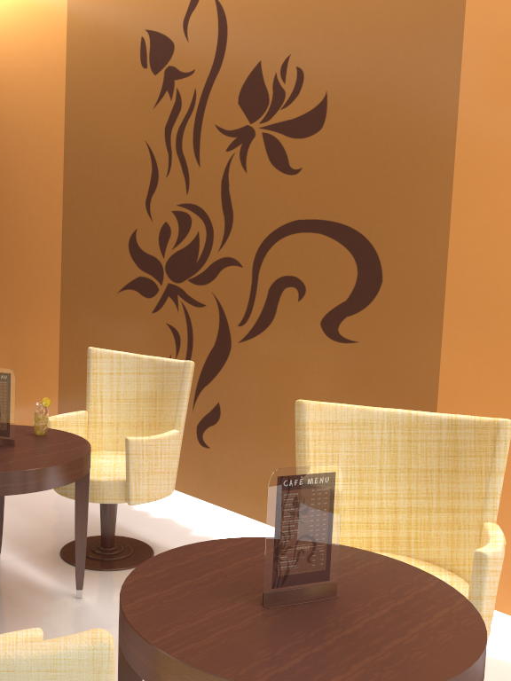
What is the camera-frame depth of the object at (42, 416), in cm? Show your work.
Edges: (44, 397), (42, 435)
True size across the view ≈ 17.7 cm
Apparent size = √((44 − 42)² + (435 − 397)²) = 38 px
Focal length ≈ 790 px
Depth = focal length × true size / apparent size = 790 × 17.7 / 38 = 368.0 cm
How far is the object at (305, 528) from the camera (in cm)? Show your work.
Edges: (306, 466), (298, 603)
True size across the view ≈ 33.5 cm
Apparent size = √((306 − 298)² + (603 − 466)²) = 137 px
Depth = focal length × true size / apparent size = 790 × 33.5 / 137 = 193.2 cm
